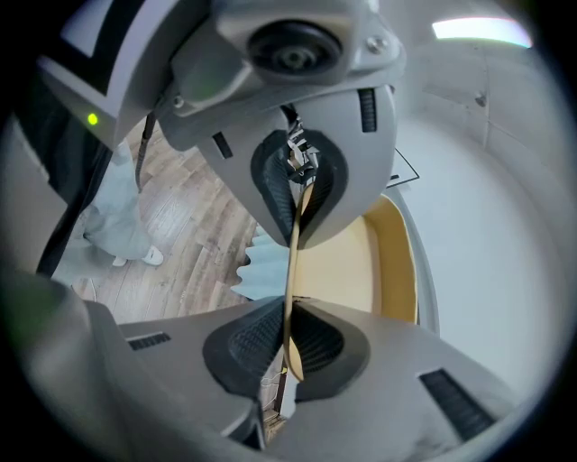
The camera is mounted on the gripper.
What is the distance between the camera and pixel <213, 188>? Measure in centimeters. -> about 113.8 cm
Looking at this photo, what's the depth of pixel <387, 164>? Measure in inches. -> about 2.9 in
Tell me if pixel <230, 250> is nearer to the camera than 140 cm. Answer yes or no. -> yes
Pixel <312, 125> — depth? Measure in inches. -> about 2.7 in
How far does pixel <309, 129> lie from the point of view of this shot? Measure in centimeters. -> about 6.9 cm
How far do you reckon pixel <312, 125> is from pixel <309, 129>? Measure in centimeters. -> about 0.3 cm
